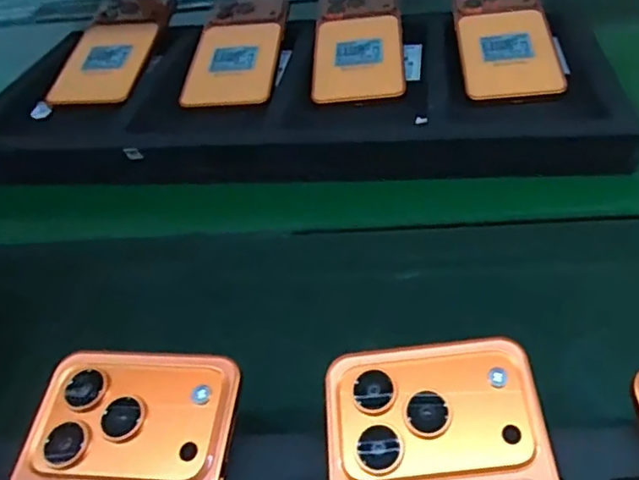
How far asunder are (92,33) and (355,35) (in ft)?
0.83

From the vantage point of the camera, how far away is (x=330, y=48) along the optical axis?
500 mm

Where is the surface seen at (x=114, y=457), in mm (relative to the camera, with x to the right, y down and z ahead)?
(-72, 77, 219)

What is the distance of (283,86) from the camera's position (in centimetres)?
47.3

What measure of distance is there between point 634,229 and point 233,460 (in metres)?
0.24

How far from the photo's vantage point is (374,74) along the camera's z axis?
0.47 meters

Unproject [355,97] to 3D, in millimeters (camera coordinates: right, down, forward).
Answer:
(29, -112, 458)

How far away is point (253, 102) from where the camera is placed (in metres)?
0.48

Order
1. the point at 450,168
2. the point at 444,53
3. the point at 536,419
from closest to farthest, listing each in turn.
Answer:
the point at 536,419 < the point at 450,168 < the point at 444,53

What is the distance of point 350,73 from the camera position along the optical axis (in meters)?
0.48

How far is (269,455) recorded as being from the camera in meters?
0.23

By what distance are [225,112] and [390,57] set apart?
14.3 cm

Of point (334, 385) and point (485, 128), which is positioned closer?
point (334, 385)

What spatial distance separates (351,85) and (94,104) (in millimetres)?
214

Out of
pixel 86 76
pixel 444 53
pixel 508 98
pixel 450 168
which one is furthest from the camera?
pixel 86 76

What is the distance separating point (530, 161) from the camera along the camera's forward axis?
0.37 m

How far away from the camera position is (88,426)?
0.743ft

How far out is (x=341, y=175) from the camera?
1.273 ft

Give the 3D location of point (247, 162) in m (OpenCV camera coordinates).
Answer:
(-0.048, -0.053, 0.404)

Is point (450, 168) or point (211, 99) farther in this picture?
point (211, 99)

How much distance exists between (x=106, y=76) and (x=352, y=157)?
0.27 m

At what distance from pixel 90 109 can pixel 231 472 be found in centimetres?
37.5

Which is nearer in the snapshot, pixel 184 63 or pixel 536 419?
pixel 536 419
